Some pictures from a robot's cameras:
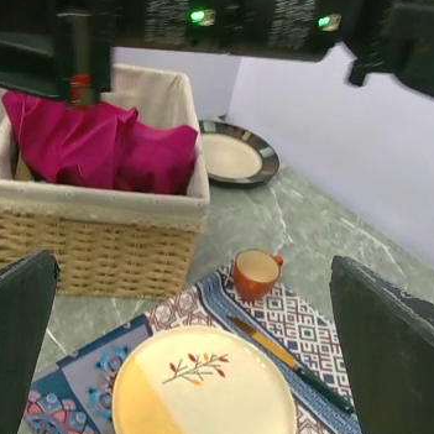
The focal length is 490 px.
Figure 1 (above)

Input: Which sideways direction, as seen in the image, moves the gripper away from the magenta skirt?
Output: right
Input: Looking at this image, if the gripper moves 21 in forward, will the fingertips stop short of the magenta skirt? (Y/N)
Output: N
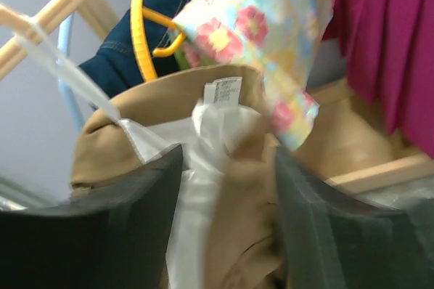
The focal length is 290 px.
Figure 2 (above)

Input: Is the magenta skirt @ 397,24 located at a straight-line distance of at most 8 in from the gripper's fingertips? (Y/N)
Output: N
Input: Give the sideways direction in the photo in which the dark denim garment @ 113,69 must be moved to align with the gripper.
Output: right
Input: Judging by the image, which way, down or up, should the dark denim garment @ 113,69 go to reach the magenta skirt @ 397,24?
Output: up
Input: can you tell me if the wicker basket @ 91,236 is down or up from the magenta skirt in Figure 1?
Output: down
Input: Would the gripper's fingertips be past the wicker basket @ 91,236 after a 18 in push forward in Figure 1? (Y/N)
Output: Y
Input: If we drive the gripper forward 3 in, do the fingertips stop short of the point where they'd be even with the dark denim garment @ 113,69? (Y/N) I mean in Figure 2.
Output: Y
